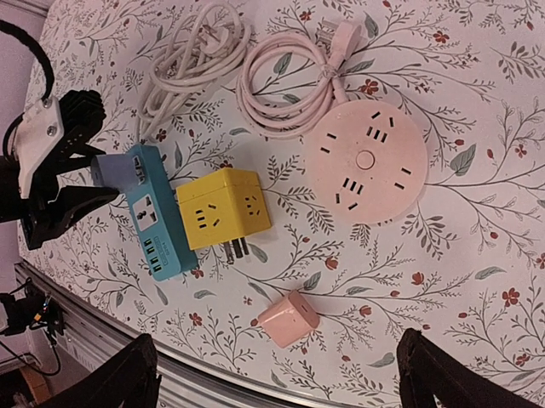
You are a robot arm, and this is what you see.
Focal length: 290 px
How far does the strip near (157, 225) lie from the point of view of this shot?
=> Approximately 299 mm
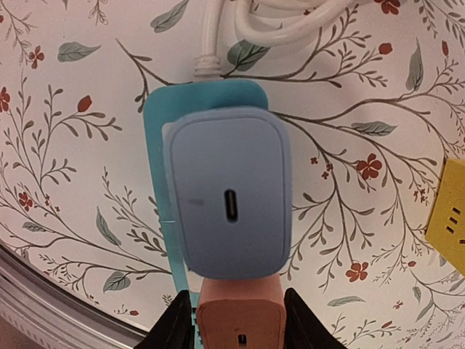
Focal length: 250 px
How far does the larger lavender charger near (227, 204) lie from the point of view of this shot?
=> Approximately 55 mm
